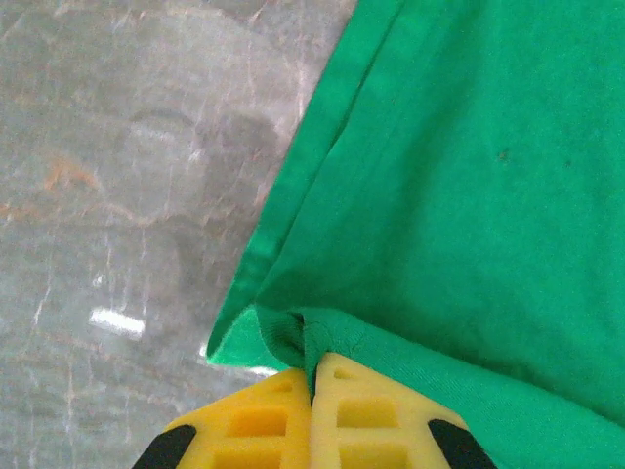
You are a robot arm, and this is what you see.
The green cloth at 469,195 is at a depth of 16.3 cm.
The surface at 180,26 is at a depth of 13.3 cm.
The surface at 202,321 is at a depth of 15.8 cm.
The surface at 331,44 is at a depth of 14.3 cm.
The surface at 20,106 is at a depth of 13.0 cm.
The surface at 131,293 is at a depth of 15.1 cm.
